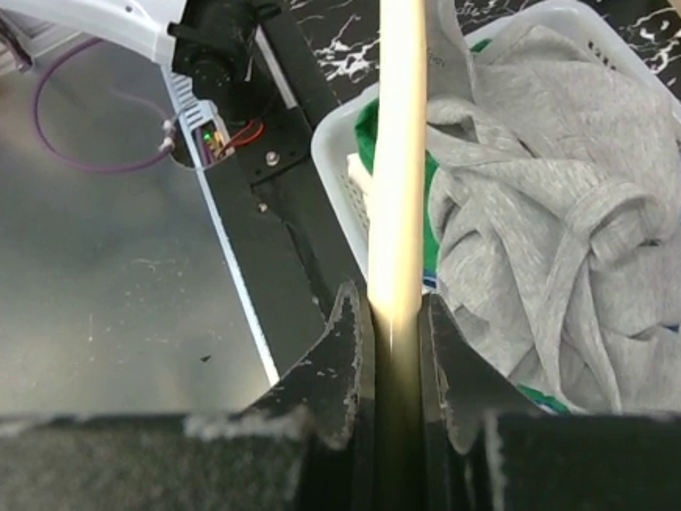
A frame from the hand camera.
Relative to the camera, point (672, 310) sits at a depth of 33.9 centimetres.
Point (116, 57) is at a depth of 78.4 centimetres.
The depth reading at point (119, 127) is 73.7 centimetres.
